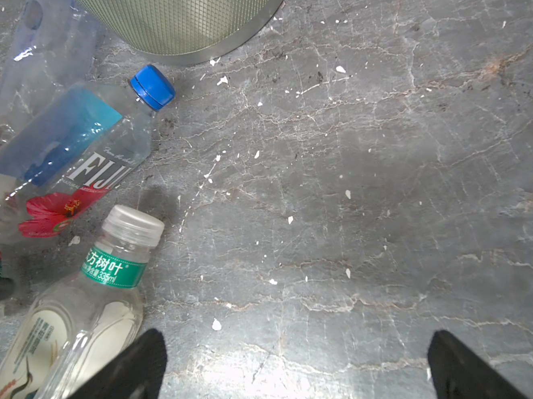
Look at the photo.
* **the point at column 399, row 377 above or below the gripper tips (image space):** Below
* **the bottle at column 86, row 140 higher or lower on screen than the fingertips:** Higher
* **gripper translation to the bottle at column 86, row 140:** Left by 16 centimetres / up by 2 centimetres / forward by 14 centimetres
